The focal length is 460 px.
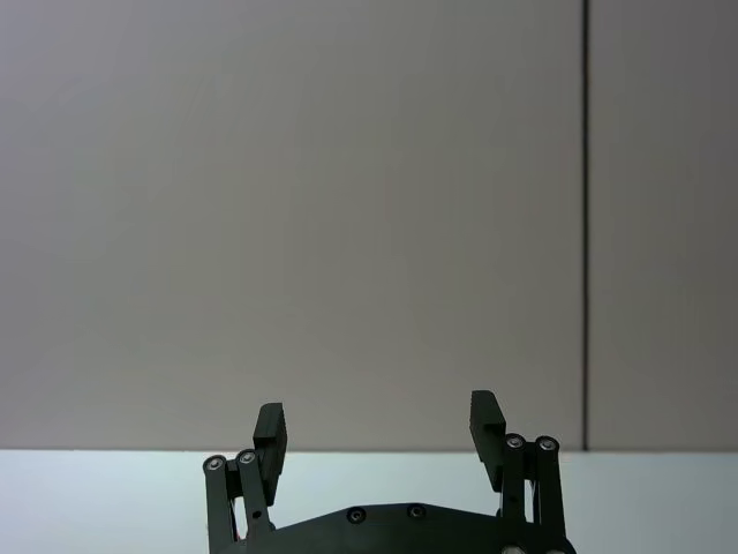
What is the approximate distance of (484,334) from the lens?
474 millimetres

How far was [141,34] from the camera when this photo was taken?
1.451ft

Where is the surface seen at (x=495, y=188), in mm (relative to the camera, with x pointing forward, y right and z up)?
(433, 123, 85)

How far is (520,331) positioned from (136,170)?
436 mm

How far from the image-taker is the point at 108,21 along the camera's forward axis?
1.457 ft

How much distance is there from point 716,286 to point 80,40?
672 millimetres

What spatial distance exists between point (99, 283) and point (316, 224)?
0.267 m

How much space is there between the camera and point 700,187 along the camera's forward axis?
16.22 inches

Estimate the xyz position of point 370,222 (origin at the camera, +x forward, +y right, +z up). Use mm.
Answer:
(457, 4, 56)

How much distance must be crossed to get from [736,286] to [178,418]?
2.019 feet

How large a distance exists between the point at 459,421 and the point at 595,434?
0.148m

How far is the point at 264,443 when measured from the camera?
0.149 m

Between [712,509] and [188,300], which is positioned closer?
[712,509]

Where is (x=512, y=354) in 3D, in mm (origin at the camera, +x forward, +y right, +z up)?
(476, 153, -81)

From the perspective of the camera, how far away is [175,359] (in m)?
0.529

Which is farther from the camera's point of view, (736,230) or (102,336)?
(102,336)

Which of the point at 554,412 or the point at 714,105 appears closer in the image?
the point at 714,105

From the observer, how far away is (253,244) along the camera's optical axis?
1.574 ft

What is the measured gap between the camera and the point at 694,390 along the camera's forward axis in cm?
46.1

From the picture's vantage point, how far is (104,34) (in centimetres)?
44.8

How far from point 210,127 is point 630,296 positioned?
0.451 m
